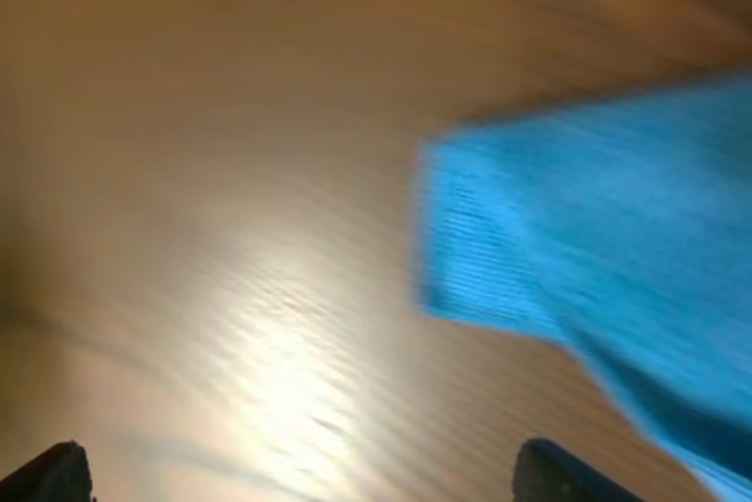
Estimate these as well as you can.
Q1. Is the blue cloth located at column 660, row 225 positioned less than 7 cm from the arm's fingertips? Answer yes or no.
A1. No

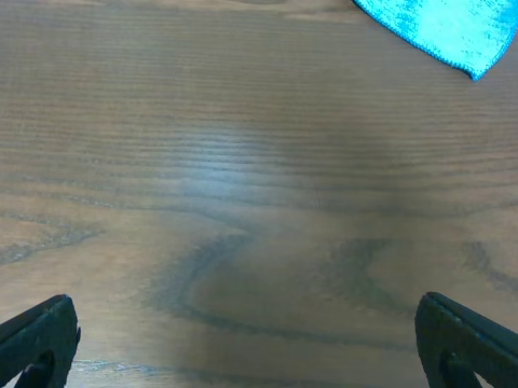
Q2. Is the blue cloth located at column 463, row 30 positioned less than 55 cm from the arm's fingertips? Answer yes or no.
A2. Yes

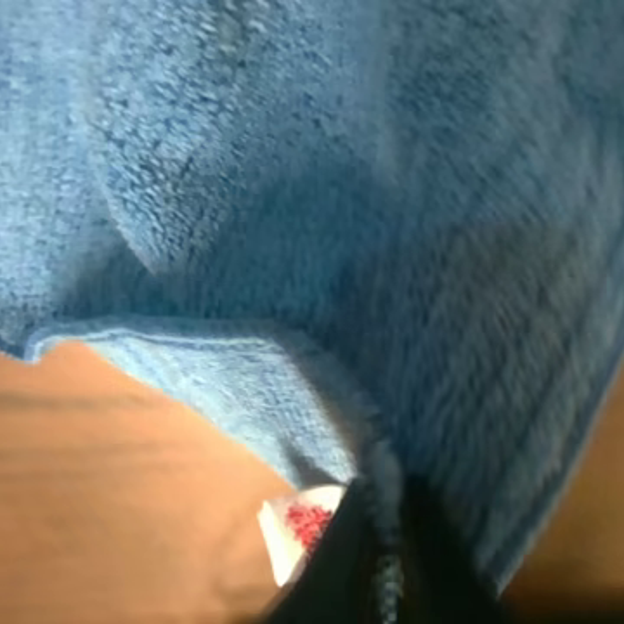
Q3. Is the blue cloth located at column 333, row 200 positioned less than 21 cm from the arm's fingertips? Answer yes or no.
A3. Yes

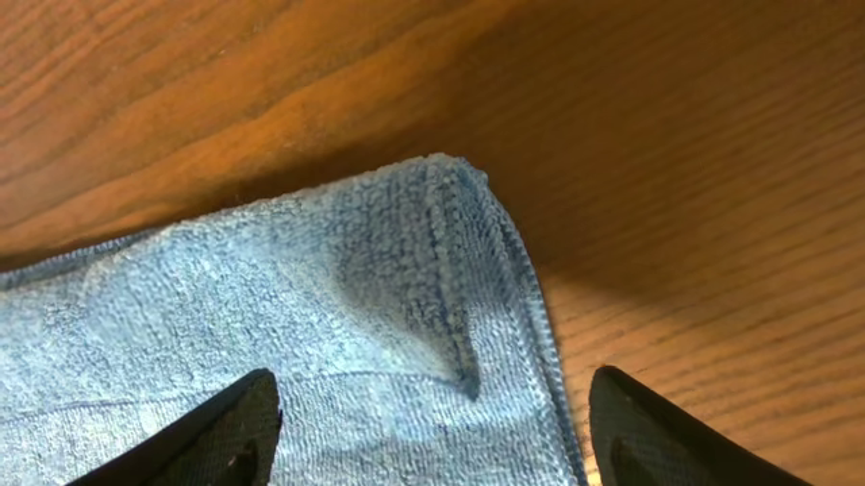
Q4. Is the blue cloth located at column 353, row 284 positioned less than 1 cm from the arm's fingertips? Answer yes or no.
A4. No

